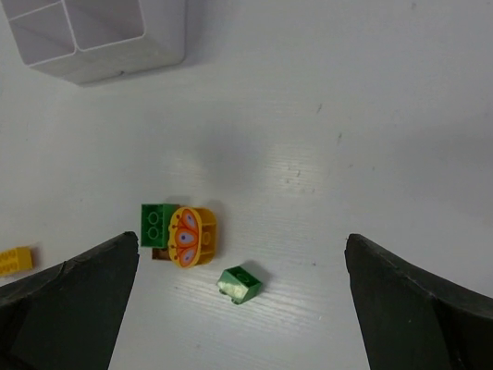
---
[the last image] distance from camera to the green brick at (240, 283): 347mm.
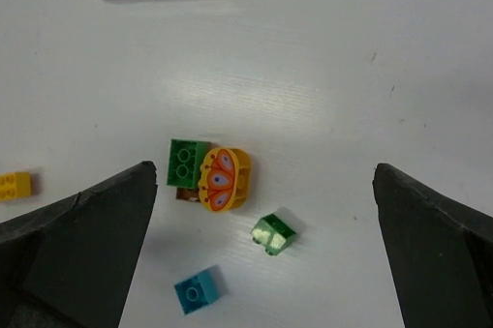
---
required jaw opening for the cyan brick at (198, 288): 40mm.
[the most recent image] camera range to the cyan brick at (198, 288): 376mm.
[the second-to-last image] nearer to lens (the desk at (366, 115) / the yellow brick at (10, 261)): The desk.
